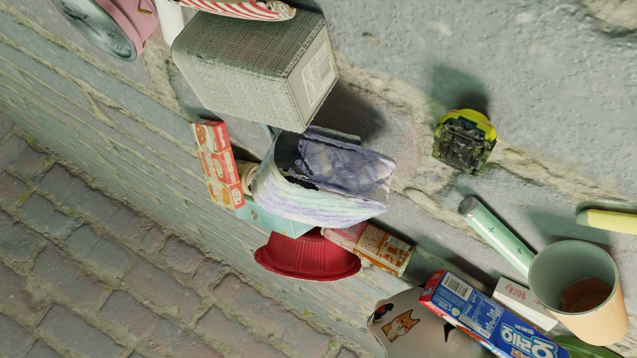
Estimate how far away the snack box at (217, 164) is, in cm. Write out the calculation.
Edge pixels: (205, 119), (229, 208)
Actual size ≈ 15.7 cm
Size in pixels = sqrt((229 - 205)^2 + (208 - 119)^2) = 92 px
Focal length ≈ 460 px
Depth = focal length * actual size / size in pixels = 460 * 15.7 / 92 = 78.5 cm
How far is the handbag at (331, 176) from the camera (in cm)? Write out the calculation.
Edge pixels: (255, 173), (388, 206)
Actual size ≈ 15.8 cm
Size in pixels = sqrt((388 - 255)^2 + (206 - 173)^2) = 137 px
Depth = focal length * actual size / size in pixels = 460 * 15.8 / 137 = 53.1 cm
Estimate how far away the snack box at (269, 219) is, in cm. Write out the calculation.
Edge pixels: (244, 196), (312, 228)
Actual size ≈ 13.5 cm
Size in pixels = sqrt((312 - 244)^2 + (228 - 196)^2) = 75 px
Depth = focal length * actual size / size in pixels = 460 * 13.5 / 75 = 82.8 cm
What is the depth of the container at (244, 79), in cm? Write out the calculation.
Edge pixels: (176, 66), (337, 67)
Actual size ≈ 14.7 cm
Size in pixels = sqrt((337 - 176)^2 + (67 - 66)^2) = 161 px
Depth = focal length * actual size / size in pixels = 460 * 14.7 / 161 = 42.0 cm
